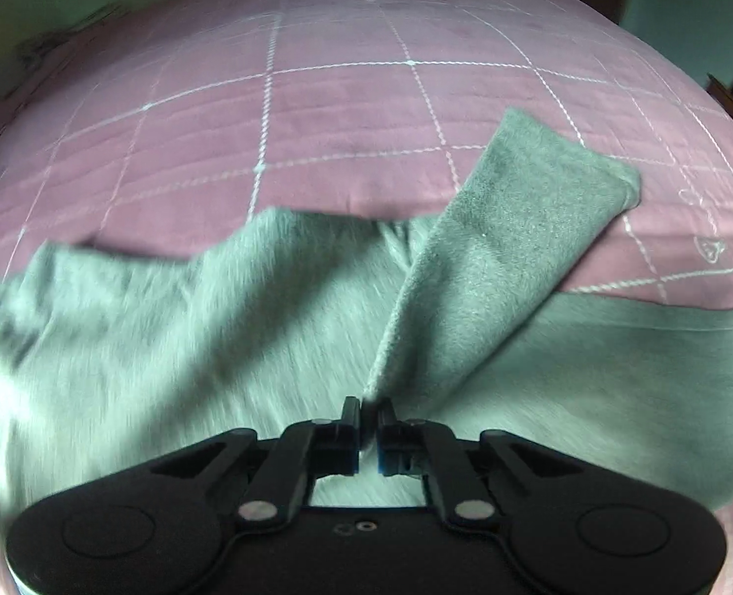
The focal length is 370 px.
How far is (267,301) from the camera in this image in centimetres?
21.6

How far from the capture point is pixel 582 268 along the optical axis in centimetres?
22.7

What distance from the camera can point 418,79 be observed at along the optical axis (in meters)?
0.357

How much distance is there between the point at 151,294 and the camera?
230 mm

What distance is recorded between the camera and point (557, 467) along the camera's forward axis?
7.0 cm

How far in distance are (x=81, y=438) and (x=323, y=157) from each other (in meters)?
0.293

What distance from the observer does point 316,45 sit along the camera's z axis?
0.412 meters

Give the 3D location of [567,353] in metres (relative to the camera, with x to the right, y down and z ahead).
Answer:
(0.115, 0.030, 0.185)

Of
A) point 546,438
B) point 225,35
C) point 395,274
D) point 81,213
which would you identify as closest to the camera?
point 546,438

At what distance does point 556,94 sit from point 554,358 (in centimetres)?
33.7

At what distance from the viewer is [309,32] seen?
1.428 ft

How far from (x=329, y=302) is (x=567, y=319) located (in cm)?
14.6

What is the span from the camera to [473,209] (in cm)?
21.6

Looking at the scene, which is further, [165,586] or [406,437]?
[406,437]

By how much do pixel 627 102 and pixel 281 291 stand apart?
486 mm

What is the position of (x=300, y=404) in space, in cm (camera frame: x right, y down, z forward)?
(-3.5, 5.6, 18.5)

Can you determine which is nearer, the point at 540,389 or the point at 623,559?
the point at 623,559

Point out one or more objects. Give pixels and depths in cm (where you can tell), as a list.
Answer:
- bedspread (278, 131): 32.0 cm
- pants (179, 329)
